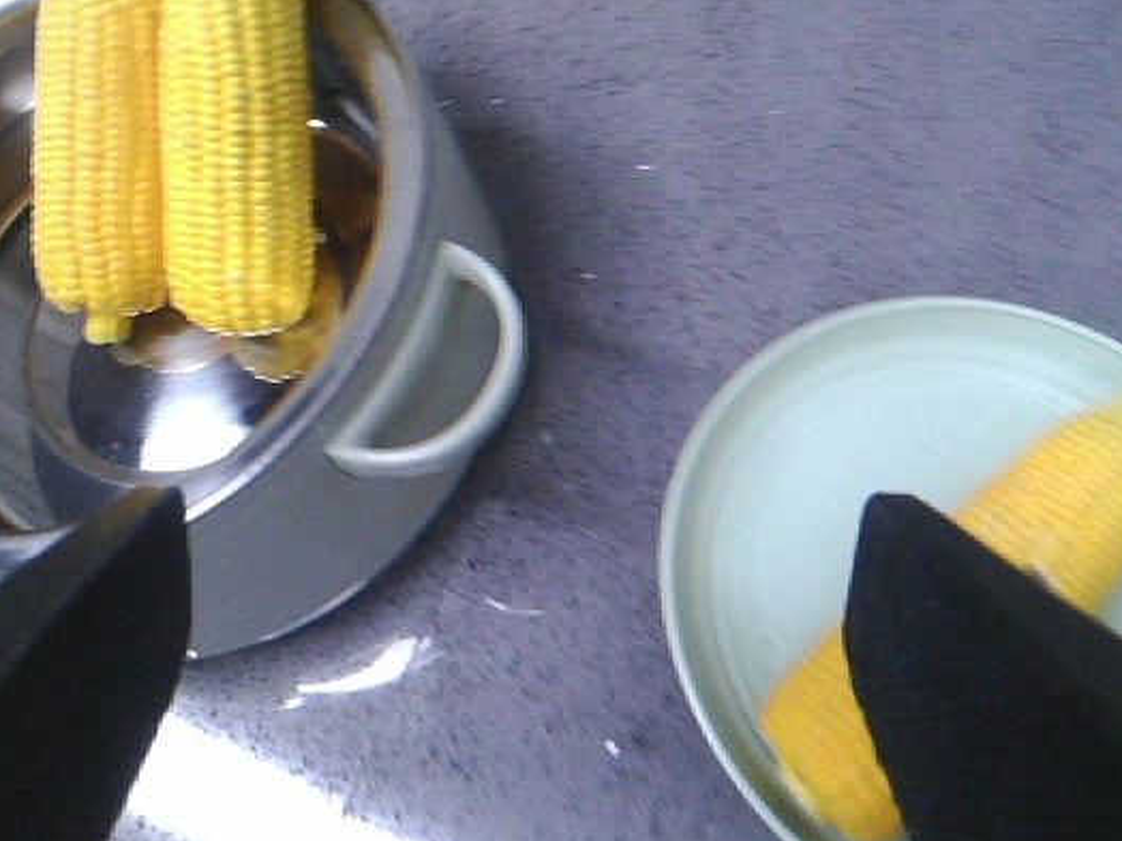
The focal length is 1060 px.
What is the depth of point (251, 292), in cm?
35.8
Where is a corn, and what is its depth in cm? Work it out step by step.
Location: (97, 174)
Endpoints: (37, 82), (155, 82)
Span in pixels = 155 - 37 = 118 px
True span ~ 3.9 cm
Distance from the camera = focal length * true span / span in pixels = 1060 * 3.9 / 118 = 35.0 cm
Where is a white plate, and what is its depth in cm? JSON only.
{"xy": [911, 394], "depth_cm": 38.3}
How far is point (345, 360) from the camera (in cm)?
29.1
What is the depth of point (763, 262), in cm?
42.9
